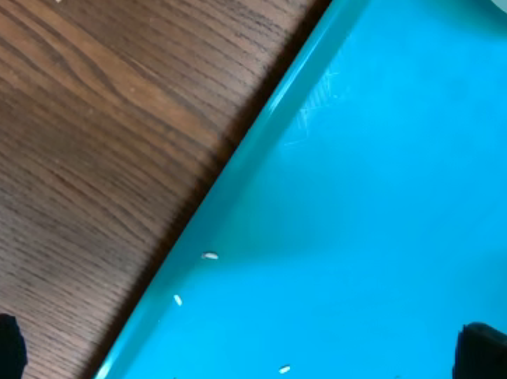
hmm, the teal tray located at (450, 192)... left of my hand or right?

right

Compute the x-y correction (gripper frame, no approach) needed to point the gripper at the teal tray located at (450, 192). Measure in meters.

0.099 m to the right and 0.027 m down

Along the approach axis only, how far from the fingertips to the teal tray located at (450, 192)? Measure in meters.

roughly 0.119 m

